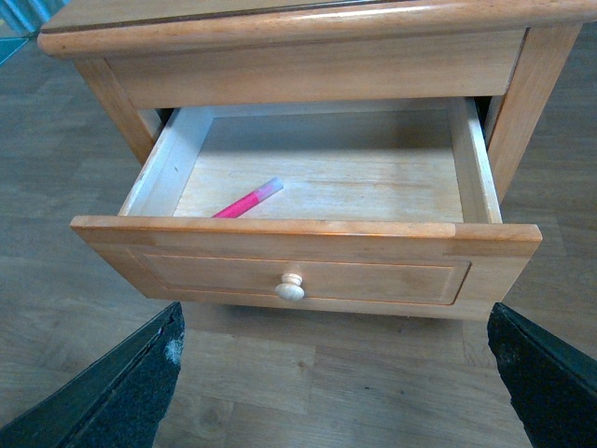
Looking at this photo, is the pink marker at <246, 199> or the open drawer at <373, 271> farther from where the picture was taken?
The pink marker.

